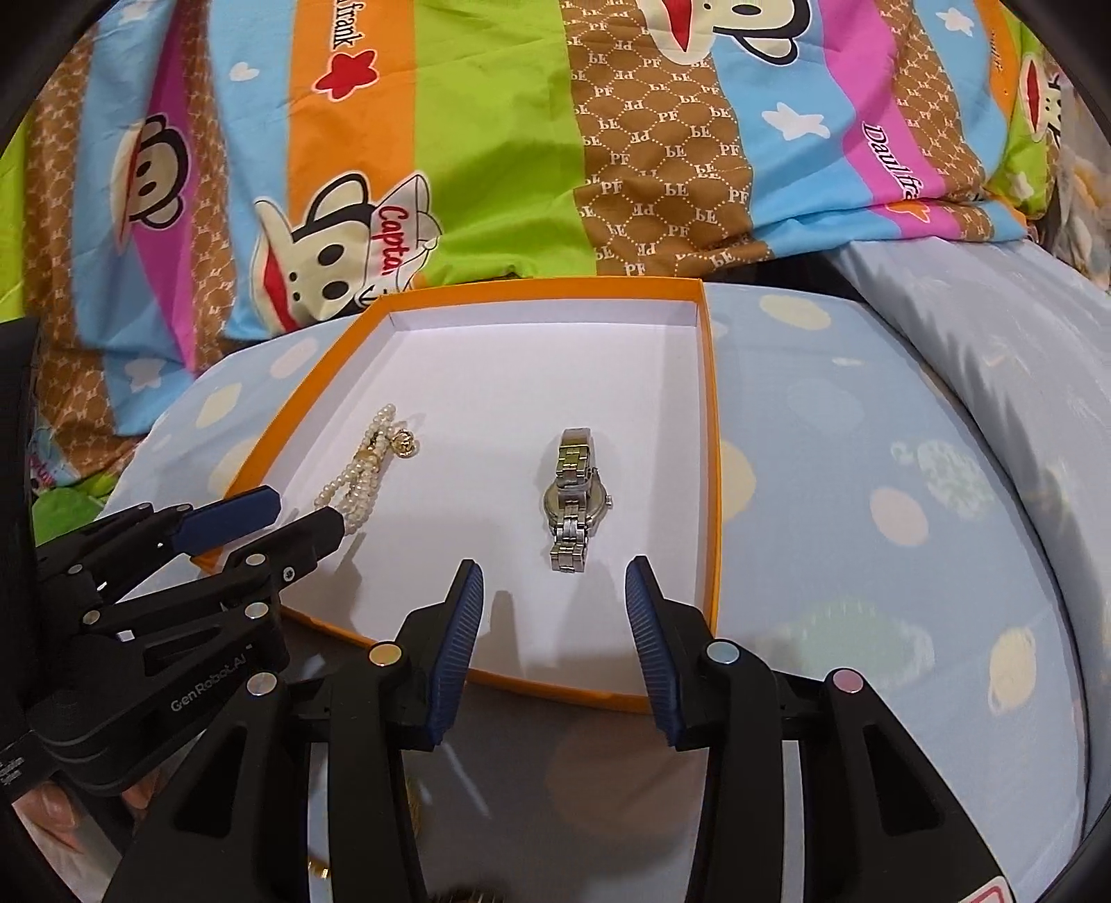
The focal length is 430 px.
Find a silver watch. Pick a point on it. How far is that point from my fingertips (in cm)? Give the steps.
Where the fingertips would meet: at (561, 585), depth: about 12.9 cm
Silver watch: at (576, 499), depth: about 15.8 cm
Forward = object depth - fingertip depth = 15.8 - 12.9 = 2.9 cm
Right of the fingertips: about 0.6 cm
Down from the fingertips: about -2.5 cm
Total distance = sqrt(forward^2 + right^2 + down^2) = sqrt(2.9^2 + 0.6^2 + (-2.5)^2) = 3.9 cm
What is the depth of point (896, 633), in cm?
10.9
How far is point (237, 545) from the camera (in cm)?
16.3
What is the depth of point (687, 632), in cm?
8.4
